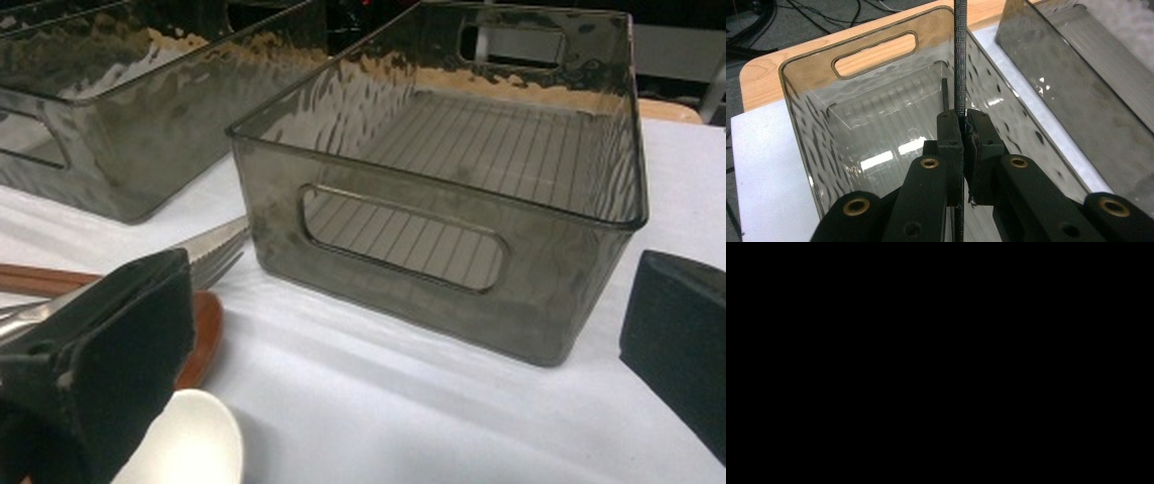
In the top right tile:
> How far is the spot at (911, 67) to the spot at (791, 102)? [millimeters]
129 mm
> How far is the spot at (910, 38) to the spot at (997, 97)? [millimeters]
165 mm
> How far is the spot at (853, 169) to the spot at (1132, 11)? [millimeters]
367 mm
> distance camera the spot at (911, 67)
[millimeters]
252 mm
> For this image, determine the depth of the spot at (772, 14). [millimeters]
1133 mm
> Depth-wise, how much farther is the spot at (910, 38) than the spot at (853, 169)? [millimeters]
82 mm
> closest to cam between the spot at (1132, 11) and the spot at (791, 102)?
the spot at (791, 102)
